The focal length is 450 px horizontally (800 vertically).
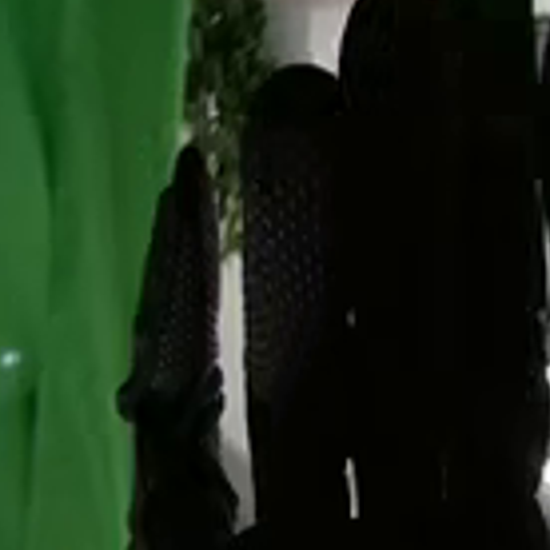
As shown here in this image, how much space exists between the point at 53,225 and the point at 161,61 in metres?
0.395

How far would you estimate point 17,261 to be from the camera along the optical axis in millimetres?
1184

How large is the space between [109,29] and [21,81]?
227mm

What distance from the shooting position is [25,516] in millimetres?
1274

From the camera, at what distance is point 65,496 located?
133.4cm

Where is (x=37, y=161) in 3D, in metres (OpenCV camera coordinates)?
(-0.569, -0.154, 1.189)

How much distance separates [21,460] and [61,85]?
55.0 centimetres

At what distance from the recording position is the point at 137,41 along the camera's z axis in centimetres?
133.5

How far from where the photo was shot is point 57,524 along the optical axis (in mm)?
1330

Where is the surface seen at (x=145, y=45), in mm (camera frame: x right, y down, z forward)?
(-359, -365, 1351)

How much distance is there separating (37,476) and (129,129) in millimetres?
578

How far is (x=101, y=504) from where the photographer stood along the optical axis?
1.402 m

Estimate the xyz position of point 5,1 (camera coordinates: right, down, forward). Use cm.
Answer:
(-59.8, -34.5, 111.8)

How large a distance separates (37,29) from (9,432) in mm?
564

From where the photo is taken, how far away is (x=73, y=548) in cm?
136.6

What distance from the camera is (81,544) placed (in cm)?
138.0

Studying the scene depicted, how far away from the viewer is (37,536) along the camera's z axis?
4.258ft

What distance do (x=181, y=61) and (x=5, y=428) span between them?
0.730m
